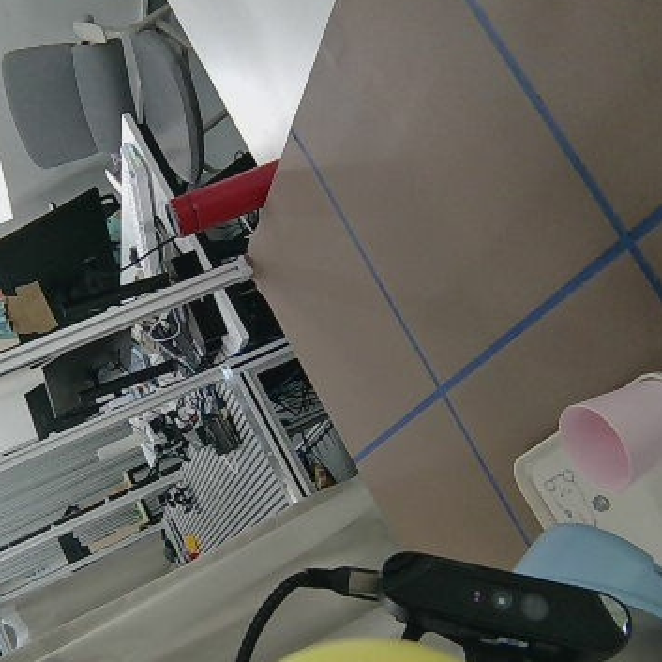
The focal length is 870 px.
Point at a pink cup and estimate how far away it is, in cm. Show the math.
Position in the image: (625, 430)
Opposite edges: (601, 396), (654, 466)
Size in the image = √((654 - 601)² + (466 - 396)²) = 88 px
Physical size ≈ 6.6 cm
Distance = focal length × physical size / size in the image = 870 × 6.6 / 88 = 65.2 cm
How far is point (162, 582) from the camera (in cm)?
192.8
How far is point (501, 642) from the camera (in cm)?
35.8
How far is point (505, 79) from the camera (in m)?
0.739
